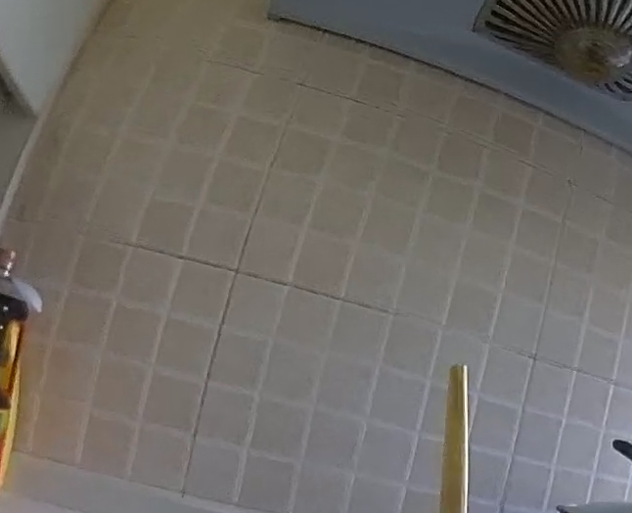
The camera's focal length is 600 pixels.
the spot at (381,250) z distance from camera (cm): 85.1
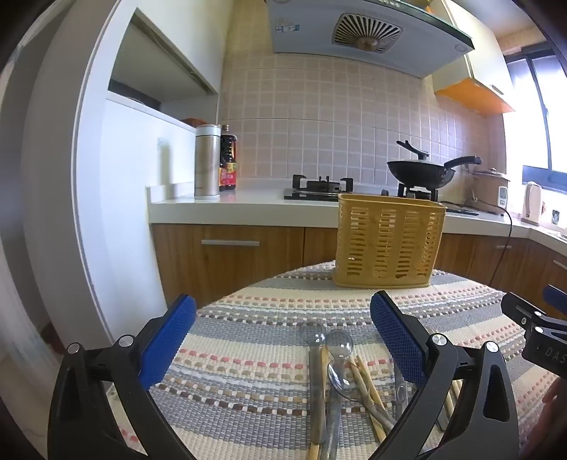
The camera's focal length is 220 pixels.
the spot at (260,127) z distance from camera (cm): 97.5
